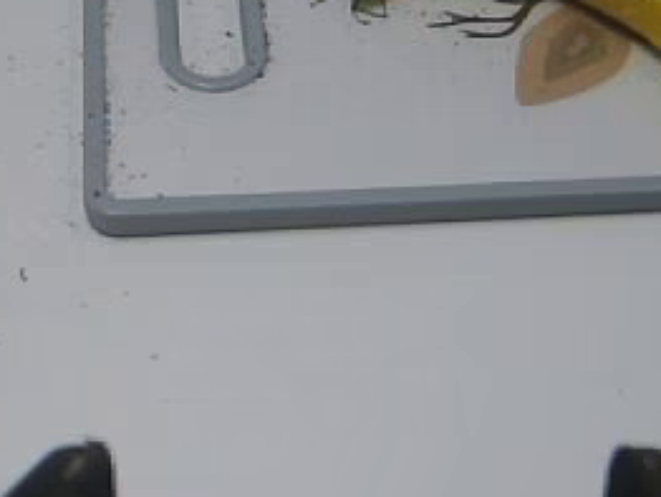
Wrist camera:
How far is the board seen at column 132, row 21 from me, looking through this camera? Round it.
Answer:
~48 cm.
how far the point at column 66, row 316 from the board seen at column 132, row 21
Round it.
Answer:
~14 cm.
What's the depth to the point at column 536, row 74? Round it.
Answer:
~47 cm.
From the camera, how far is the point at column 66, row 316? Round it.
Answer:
~40 cm.
